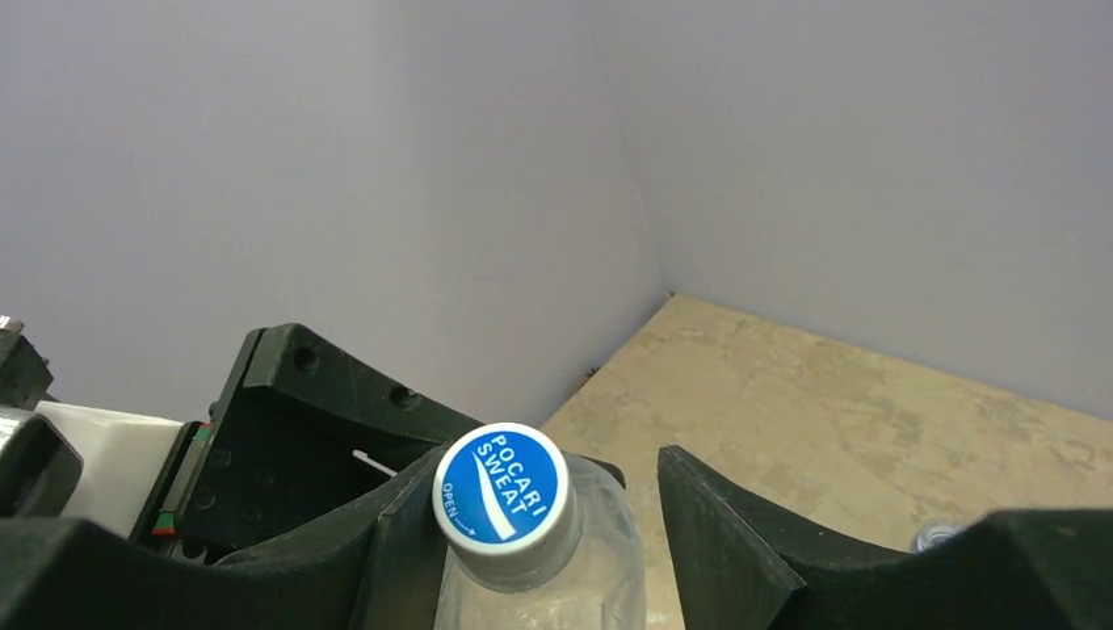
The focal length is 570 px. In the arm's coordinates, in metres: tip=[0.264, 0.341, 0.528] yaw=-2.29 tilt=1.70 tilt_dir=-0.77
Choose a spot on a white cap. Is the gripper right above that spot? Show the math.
White cap: at (504, 498)
Spot straight below the gripper: (593, 528)
Error right in the image ≈ -0.004 m
Error up in the image ≈ -0.024 m (measured in the arm's xy plane; from this camera angle, the point appears above the landing spot)
Image right, in the arm's axes = (cos(yaw), sin(yaw)) = (cos(-2.29), sin(-2.29)) = (-0.659, -0.752)
Image up, in the arm's axes = (-sin(yaw), cos(yaw)) = (0.752, -0.659)
Move = error right · image right + error up · image up = -0.004 · (-0.659, -0.752) + (-0.024) · (0.752, -0.659) = (-0.015, 0.019) m
Target = tip + move = (0.264, 0.341) + (-0.015, 0.019) = (0.249, 0.360) m
Distance to move = √((-0.015)² + 0.019²) = 0.024 m
Lined up (within 0.02 m)? 0.024 ≥ 0.02, so no
